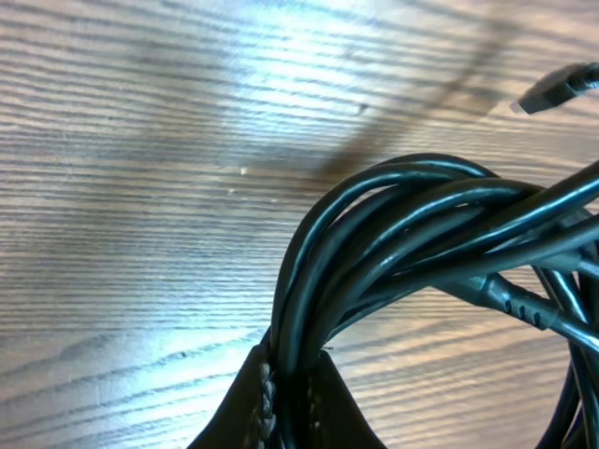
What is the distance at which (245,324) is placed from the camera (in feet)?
0.665

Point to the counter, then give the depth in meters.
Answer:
(86, 187), 0.171 meters

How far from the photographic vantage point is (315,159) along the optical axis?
18.8cm

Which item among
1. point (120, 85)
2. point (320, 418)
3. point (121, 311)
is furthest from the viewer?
point (121, 311)

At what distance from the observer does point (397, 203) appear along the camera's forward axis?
0.329 ft

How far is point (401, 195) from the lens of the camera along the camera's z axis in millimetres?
100

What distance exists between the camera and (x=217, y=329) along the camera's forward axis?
0.658ft

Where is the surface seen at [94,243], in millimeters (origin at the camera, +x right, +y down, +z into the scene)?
(-90, 8, 177)

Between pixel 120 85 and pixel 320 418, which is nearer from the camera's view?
pixel 320 418

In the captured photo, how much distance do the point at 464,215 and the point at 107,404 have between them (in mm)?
193

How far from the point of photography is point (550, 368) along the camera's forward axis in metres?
0.257

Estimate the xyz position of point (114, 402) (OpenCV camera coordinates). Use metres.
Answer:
(-0.092, 0.088, 0.199)

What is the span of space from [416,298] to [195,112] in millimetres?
147

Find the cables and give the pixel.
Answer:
(397, 206)

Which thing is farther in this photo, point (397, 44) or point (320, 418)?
point (397, 44)

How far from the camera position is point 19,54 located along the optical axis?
0.153 metres

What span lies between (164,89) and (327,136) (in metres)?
0.073

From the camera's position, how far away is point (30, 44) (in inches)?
6.01

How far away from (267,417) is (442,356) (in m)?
0.186
